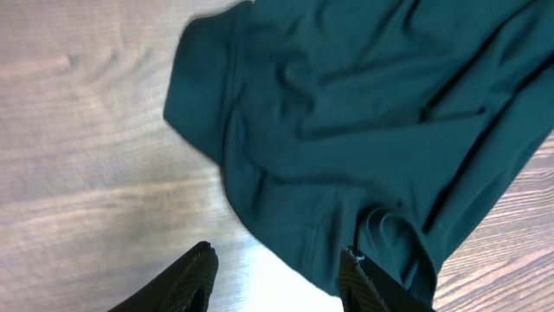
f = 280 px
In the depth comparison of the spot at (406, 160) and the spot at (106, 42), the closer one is the spot at (106, 42).
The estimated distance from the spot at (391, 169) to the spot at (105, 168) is 27.8 cm.
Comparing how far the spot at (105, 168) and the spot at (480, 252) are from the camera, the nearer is the spot at (105, 168).
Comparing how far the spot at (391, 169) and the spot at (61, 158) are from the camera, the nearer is the spot at (61, 158).
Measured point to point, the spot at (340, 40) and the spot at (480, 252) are 28.6 cm apart.
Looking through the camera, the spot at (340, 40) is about 29.2 cm away.
